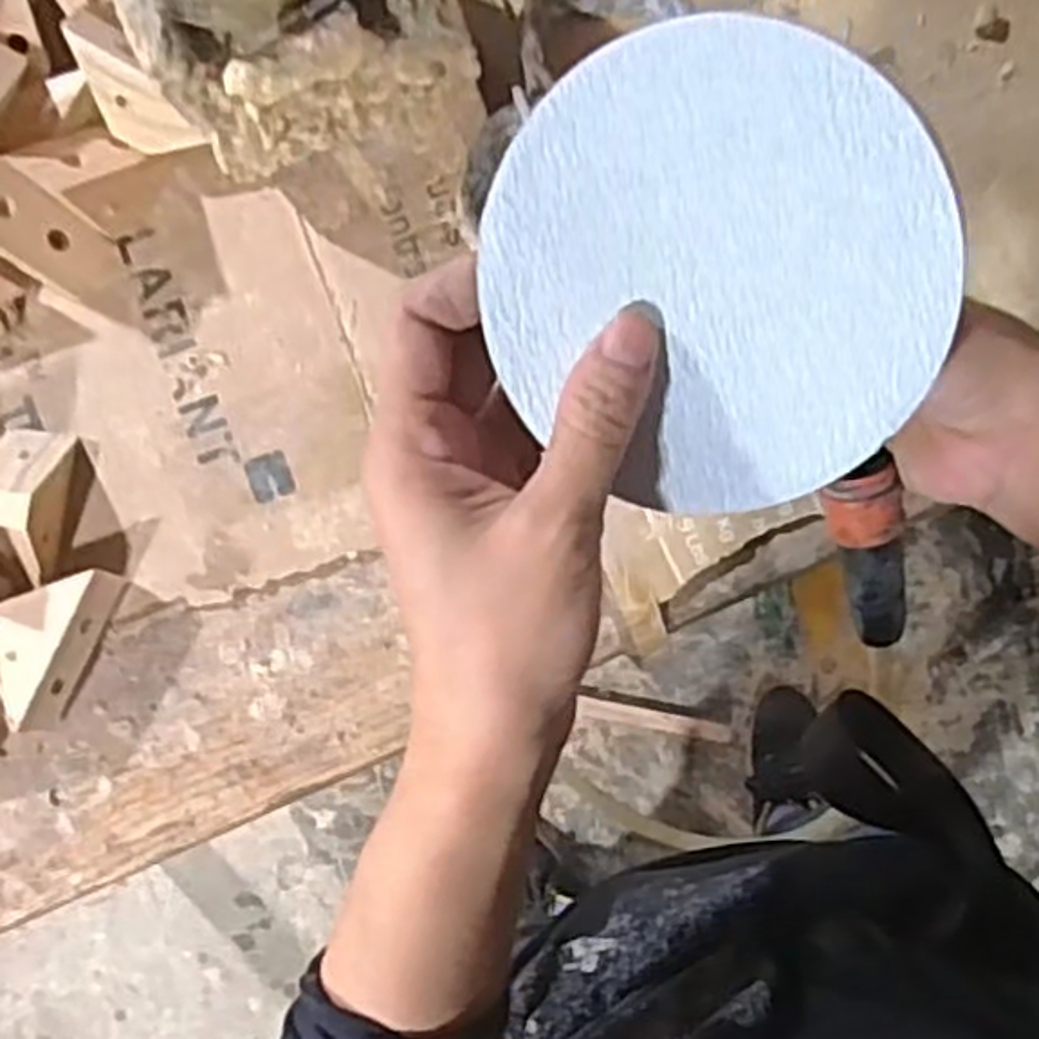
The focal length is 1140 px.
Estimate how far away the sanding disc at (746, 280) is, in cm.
29.6
